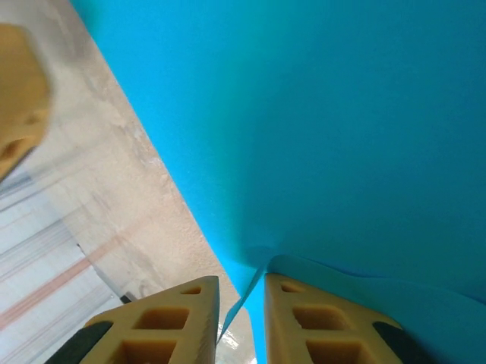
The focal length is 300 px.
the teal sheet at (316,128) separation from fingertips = 6.3 cm.
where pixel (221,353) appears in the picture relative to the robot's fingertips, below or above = Below.
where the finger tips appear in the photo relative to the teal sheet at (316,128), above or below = Below.
